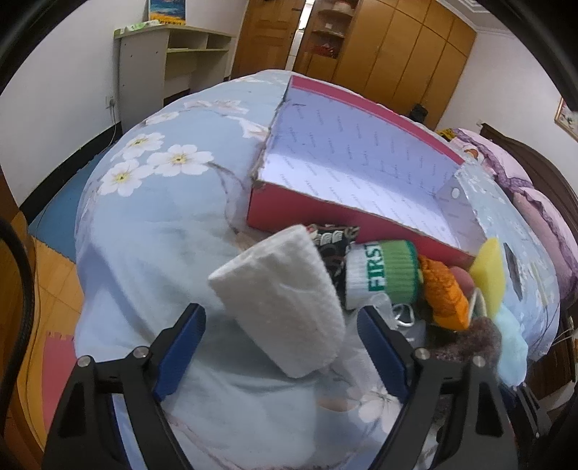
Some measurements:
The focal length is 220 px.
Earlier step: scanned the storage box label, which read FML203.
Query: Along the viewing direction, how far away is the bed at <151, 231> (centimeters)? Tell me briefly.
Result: 14.5 centimetres from the camera.
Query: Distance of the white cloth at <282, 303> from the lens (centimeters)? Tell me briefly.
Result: Around 9.4 centimetres.
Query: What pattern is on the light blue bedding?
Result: It has a print of white flowers.
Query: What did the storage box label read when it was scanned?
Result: The storage box label read FML203.
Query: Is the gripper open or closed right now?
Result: The gripper is open, with its two jaws spread apart.
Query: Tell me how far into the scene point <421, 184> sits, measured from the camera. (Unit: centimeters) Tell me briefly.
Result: Around 28.7 centimetres.
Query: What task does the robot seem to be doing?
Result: Putting rolled clothes into a box
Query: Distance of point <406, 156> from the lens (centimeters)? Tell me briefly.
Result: Depth: 25.6 centimetres.
